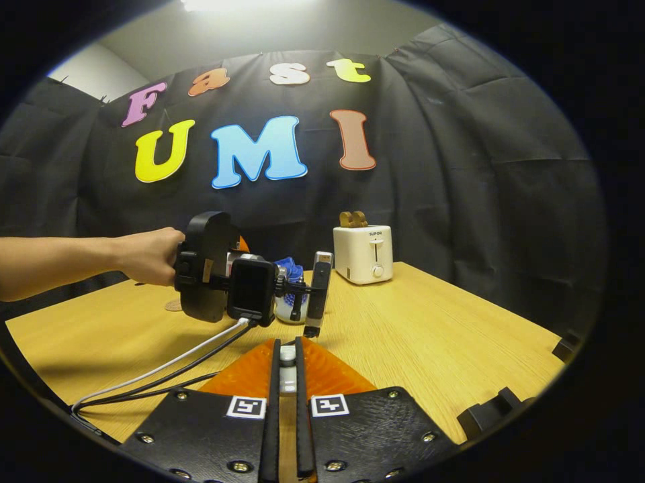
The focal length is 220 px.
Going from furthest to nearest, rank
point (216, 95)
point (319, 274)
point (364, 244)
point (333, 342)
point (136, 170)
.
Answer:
point (216, 95), point (136, 170), point (364, 244), point (333, 342), point (319, 274)

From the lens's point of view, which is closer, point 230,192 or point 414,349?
point 414,349

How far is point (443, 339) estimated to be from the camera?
250 millimetres

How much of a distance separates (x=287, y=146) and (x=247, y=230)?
38.8 cm

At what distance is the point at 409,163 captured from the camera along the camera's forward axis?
2.568 feet

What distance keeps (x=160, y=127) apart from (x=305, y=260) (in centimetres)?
94.0

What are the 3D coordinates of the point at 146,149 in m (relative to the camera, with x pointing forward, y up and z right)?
(0.610, 0.468, -0.727)

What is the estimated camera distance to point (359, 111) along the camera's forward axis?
2.507ft

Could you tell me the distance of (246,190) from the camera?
714 millimetres

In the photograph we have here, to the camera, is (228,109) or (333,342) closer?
(333,342)

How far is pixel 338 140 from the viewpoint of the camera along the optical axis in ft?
2.49

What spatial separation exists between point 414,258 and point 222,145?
89.4 cm

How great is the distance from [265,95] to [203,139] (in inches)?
13.75

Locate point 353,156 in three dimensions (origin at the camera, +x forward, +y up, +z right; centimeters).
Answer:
(77.5, 37.2, 13.3)

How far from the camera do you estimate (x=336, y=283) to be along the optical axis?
1.971 ft

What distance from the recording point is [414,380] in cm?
17.9

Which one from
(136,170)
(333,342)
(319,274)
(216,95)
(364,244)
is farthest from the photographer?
(216,95)

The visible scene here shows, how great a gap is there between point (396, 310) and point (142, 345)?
471 mm

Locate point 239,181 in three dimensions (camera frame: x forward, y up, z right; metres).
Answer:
(0.706, 0.250, -0.292)

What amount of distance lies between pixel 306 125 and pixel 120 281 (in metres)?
1.11

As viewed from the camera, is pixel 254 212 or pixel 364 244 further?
pixel 254 212

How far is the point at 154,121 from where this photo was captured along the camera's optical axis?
0.61 m

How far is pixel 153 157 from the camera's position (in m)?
0.62
